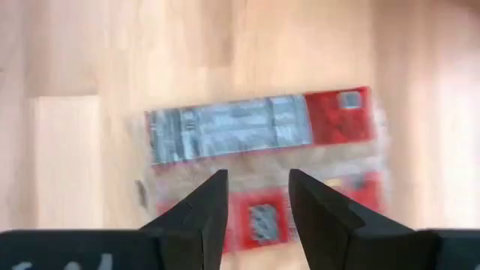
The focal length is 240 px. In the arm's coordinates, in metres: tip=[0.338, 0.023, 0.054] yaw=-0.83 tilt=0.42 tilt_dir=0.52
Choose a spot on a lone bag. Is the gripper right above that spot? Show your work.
Lone bag: at (259, 142)
Where the gripper would land: (242, 165)
Offset right in the image ≈ 0.013 m
Offset up in the image ≈ 0.018 m
Image right, in the arm's axes = (cos(yaw), sin(yaw)) = (cos(-0.83), sin(-0.83)) = (0.675, -0.738)
Image up, in the arm's axes = (-sin(yaw), cos(yaw)) = (0.738, 0.675)
Move = offset right · image right + offset up · image up = 0.013 · (0.675, -0.738) + 0.018 · (0.738, 0.675) = (0.022, 0.003) m
Goal = tip + move = (0.338, 0.023) + (0.022, 0.003) = (0.360, 0.026) m
Distance to move = √(0.022² + 0.003²) = 0.022 m
Lined up (within 0.02 m)? 0.022 ≥ 0.02, so no
